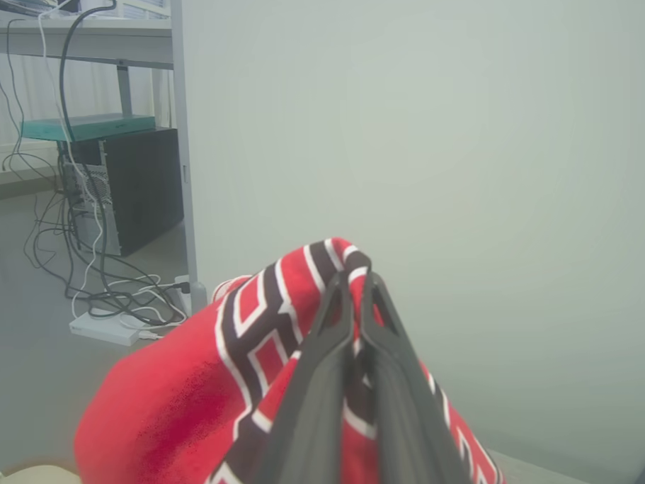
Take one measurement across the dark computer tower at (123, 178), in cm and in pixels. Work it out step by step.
Actual span: about 47.6 cm
Opposite edges: (116, 135), (135, 250)
Span in the image = sqrt((135 - 116)^2 + (250 - 135)^2) = 117 px
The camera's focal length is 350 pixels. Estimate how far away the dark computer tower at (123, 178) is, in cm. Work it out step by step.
Depth = focal length * actual span / span in the image = 350 * 47.6 / 117 = 142.4 cm
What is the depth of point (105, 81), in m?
1.723
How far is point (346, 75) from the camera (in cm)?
52.5
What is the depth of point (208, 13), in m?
0.567
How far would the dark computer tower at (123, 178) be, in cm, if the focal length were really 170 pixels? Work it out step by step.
Depth = focal length * actual span / span in the image = 170 * 47.6 / 117 = 69.2 cm
